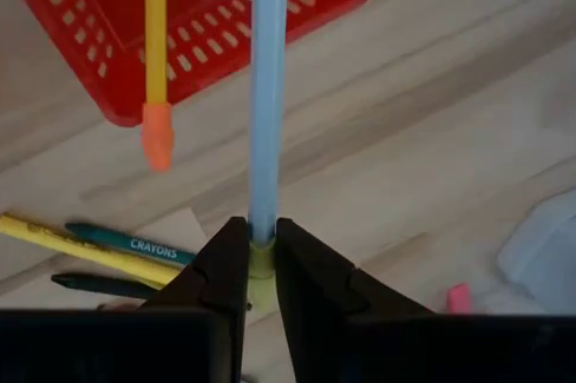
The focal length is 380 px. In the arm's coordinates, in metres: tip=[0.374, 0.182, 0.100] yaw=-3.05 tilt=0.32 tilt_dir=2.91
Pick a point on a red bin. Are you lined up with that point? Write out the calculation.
Red bin: pixel (207, 18)
Going straight down, the gripper lands at: (188, 122)
Offset right in the image ≈ 0.007 m
Offset up in the image ≈ 0.055 m
Image right, in the arm's axes = (cos(yaw), sin(yaw)) = (cos(-3.05), sin(-3.05)) = (-0.996, -0.091)
Image up, in the arm's axes = (-sin(yaw), cos(yaw)) = (0.091, -0.996)
Move = offset right * image right + offset up * image up = 0.007 * (-0.996, -0.091) + 0.055 * (0.091, -0.996) = (-0.002, -0.055) m
Goal = tip + move = (0.374, 0.182) + (-0.002, -0.055) = (0.372, 0.127) m
Distance to move = sqrt((-0.002)^2 + (-0.055)^2) = 0.055 m
Lined up (within 0.02 m)? 0.055 >= 0.02, so no
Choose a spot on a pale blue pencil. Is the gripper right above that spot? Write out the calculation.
Pale blue pencil: pixel (267, 90)
Going straight down, the gripper lands at: (188, 122)
Offset right in the image ≈ -0.002 m
Offset up in the image ≈ 0.043 m
Image right, in the arm's axes = (cos(yaw), sin(yaw)) = (cos(-3.05), sin(-3.05)) = (-0.996, -0.091)
Image up, in the arm's axes = (-sin(yaw), cos(yaw)) = (0.091, -0.996)
Move = offset right * image right + offset up * image up = -0.002 * (-0.996, -0.091) + 0.043 * (0.091, -0.996) = (0.006, -0.043) m
Goal = tip + move = (0.374, 0.182) + (0.006, -0.043) = (0.380, 0.139) m
Distance to move = sqrt(0.006^2 + (-0.043)^2) = 0.043 m
Lined up (within 0.02 m)? 0.043 >= 0.02, so no
